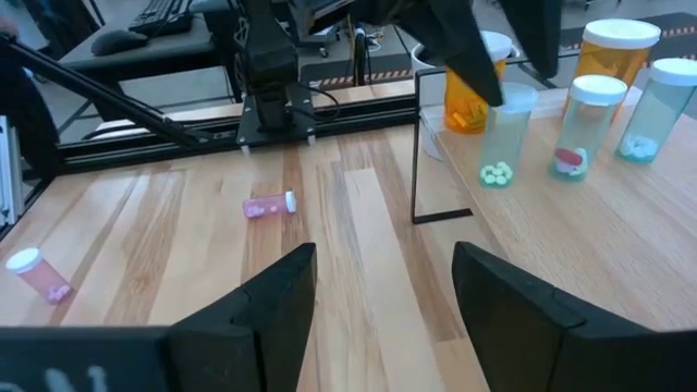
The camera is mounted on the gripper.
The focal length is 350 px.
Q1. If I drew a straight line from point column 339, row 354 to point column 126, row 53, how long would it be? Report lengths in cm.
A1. 86.9

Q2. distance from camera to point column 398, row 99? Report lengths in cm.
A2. 62.2

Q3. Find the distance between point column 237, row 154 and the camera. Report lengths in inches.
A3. 22.3

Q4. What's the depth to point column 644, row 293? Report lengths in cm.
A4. 16.5

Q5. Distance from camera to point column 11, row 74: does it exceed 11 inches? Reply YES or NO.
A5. YES

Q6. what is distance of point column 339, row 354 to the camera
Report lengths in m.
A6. 0.304

